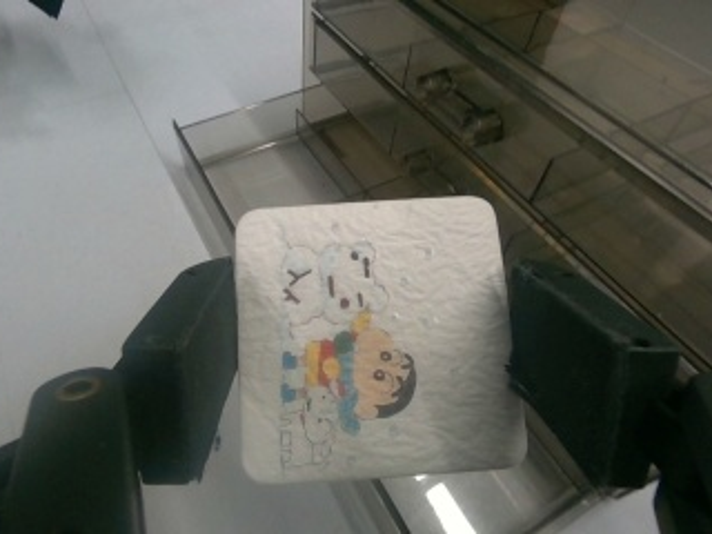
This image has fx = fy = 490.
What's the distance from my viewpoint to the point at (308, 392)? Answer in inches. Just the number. 3.4
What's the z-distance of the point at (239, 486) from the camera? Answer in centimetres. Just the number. 16.3
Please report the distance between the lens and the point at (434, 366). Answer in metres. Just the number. 0.087
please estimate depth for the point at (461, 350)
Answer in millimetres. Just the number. 88
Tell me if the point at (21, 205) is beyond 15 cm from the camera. yes
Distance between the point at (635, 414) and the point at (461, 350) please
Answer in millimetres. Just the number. 28
